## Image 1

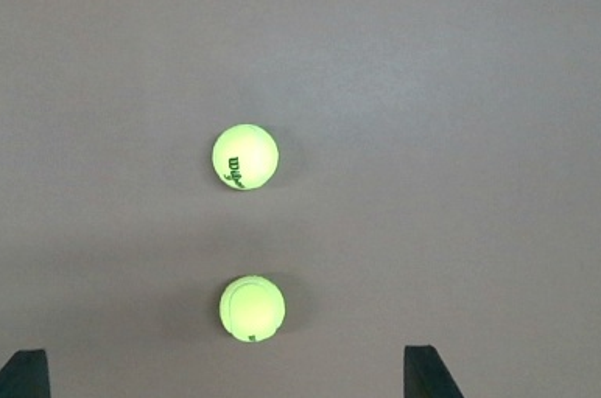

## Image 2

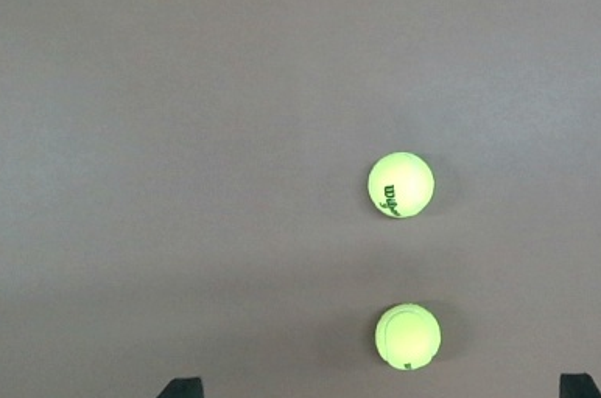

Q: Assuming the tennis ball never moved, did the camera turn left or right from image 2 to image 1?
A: right
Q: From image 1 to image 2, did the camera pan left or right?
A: left
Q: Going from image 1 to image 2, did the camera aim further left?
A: yes
